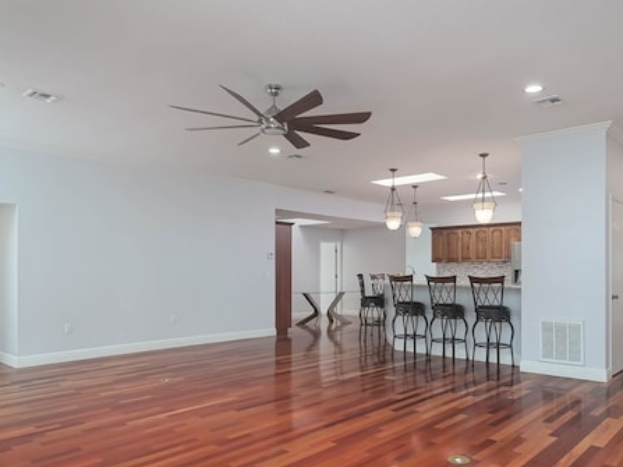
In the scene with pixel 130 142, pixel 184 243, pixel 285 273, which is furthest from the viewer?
pixel 285 273

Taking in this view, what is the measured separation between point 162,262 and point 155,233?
0.43 m

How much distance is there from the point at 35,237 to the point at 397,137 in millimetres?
4530

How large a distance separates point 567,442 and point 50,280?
239 inches

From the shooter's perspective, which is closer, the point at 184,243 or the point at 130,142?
the point at 130,142

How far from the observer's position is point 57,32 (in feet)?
11.0

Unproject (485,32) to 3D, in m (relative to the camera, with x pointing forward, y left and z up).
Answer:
(3.07, -1.07, 1.23)

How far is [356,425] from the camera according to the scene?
3.67 m

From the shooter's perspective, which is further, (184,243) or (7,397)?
(184,243)

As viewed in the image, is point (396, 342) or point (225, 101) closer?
point (225, 101)

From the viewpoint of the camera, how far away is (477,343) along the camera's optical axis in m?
6.10

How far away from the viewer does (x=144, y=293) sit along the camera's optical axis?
291 inches

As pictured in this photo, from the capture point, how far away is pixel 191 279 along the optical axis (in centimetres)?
789

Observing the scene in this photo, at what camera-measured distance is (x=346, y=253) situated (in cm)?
1348

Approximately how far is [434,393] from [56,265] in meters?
4.92

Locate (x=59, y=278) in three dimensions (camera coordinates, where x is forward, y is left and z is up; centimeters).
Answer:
(669, 314, -57)

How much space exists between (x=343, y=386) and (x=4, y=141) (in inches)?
186

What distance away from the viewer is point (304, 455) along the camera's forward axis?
3.14m

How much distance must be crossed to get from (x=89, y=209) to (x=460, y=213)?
755cm

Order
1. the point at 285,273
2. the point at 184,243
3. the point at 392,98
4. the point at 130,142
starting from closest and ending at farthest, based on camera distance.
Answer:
the point at 392,98, the point at 130,142, the point at 184,243, the point at 285,273

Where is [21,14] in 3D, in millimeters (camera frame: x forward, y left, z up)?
(3132, 1636, 1240)

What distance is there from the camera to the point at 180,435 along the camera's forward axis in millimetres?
3628

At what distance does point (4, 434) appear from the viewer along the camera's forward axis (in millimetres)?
3798
